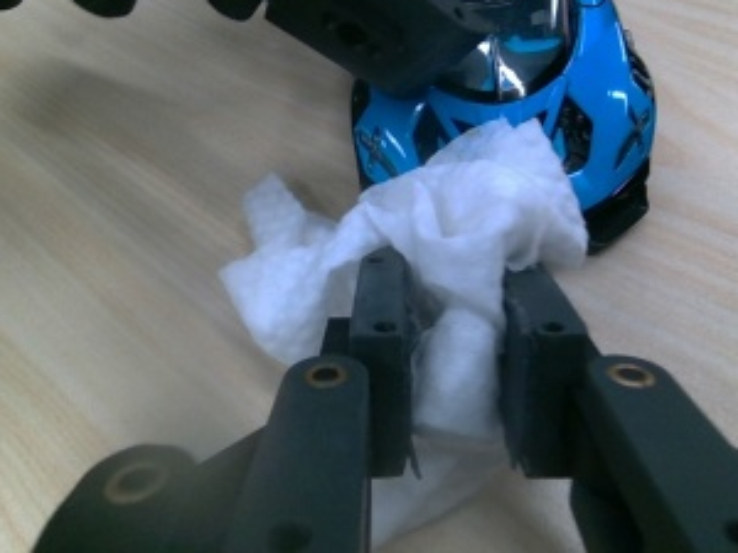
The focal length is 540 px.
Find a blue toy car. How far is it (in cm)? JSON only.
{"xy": [554, 70], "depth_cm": 12.0}
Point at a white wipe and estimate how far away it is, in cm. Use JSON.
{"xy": [478, 215], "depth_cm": 8.5}
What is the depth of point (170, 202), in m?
0.142
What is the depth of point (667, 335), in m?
0.112
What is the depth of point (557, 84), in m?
0.119
